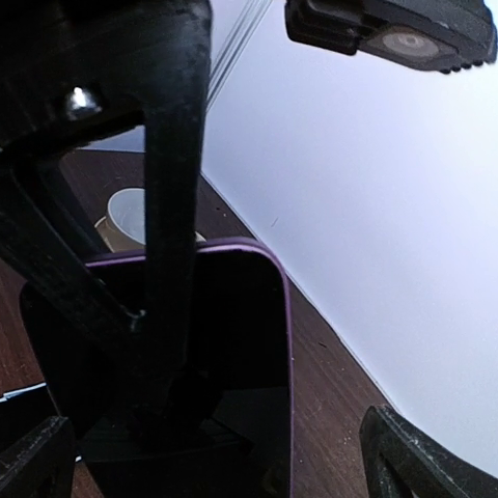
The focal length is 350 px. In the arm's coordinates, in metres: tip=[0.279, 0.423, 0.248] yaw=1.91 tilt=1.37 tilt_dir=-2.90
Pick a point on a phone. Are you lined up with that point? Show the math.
Phone: at (240, 332)
Spot straight below the gripper: (211, 440)
Gap right in the image ~ -0.009 m (measured parallel to the ground, though from here the point appears right of the landing spot)
Gap up in the image ~ 0.014 m
Image right, in the arm's axes = (cos(yaw), sin(yaw)) = (cos(1.91), sin(1.91)) = (-0.333, 0.943)
Image up, in the arm's axes = (-sin(yaw), cos(yaw)) = (-0.943, -0.333)
Move = gap right * image right + gap up * image up = -0.009 * (-0.333, 0.943) + 0.014 * (-0.943, -0.333) = (-0.010, -0.013) m
Target = tip + move = (0.279, 0.423) + (-0.010, -0.013) = (0.269, 0.410) m
Length of the move = sqrt((-0.010)**2 + (-0.013)**2) = 0.016 m
Lined up (within 0.02 m)? 0.016 < 0.02, so yes
